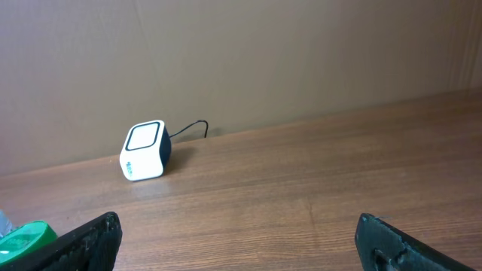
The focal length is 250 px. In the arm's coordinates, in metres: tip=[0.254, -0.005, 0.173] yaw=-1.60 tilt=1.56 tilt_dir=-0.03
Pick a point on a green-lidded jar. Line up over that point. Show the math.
Green-lidded jar: pixel (34, 235)
Where the gripper would land: below the picture
Gap right in the picture ≈ -0.274 m
Gap up in the picture ≈ 0.138 m
Picture right, in the arm's axes = (cos(yaw), sin(yaw)) = (cos(-1.60), sin(-1.60)) = (-0.029, -1.000)
Picture up, in the arm's axes = (-sin(yaw), cos(yaw)) = (1.000, -0.029)
Move = gap right × picture right + gap up × picture up = -0.274 × (-0.029, -1.000) + 0.138 × (1.000, -0.029) = (0.146, 0.270) m
Goal = tip + move = (0.254, -0.005) + (0.146, 0.270) = (0.400, 0.265) m
Length of the move = √(0.146² + 0.270²) = 0.307 m
Lined up to begin with (within 0.02 m)? 0.307 ≥ 0.02, so no
